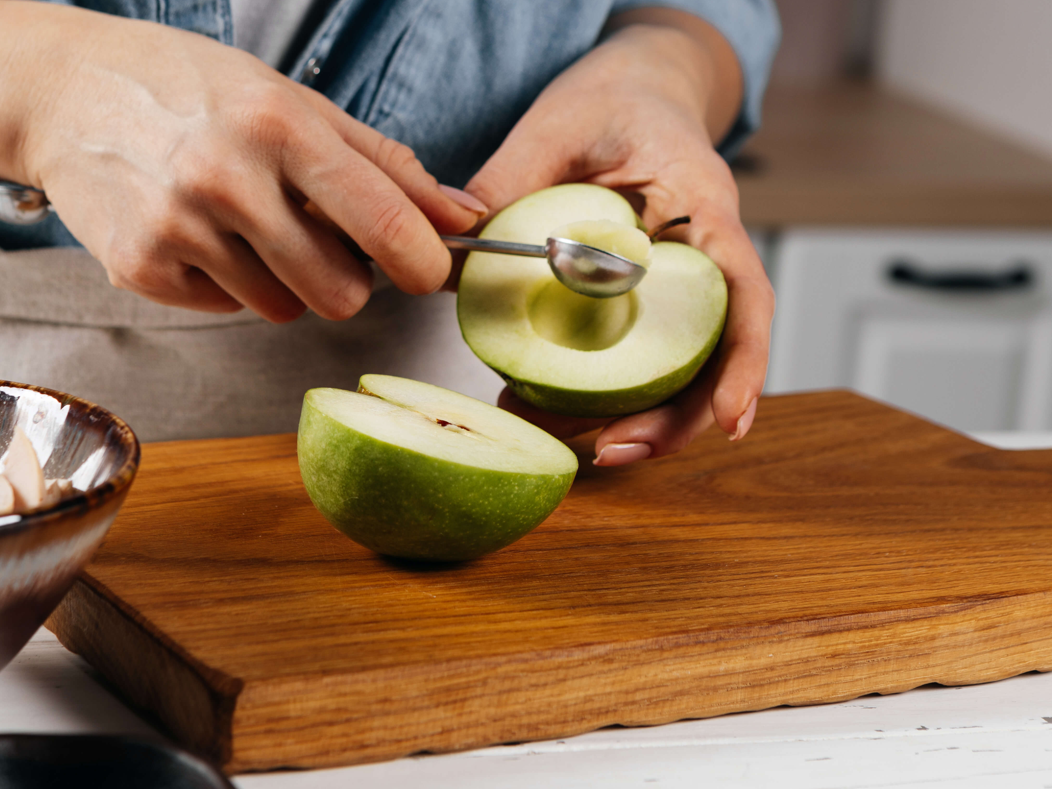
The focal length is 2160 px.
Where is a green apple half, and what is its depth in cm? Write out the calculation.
Location: (425, 468)
Opposite edges: (298, 443), (565, 493)
Apparent span = sqrt((565 - 298)^2 + (493 - 443)^2) = 272 px
Physical span: about 7.2 cm
Depth = focal length * physical span / apparent span = 2160 * 7.2 / 272 = 57.2 cm
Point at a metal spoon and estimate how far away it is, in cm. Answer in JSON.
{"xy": [556, 252], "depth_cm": 62.2}
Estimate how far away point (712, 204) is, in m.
0.68
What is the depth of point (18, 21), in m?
0.62
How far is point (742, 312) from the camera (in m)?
0.64
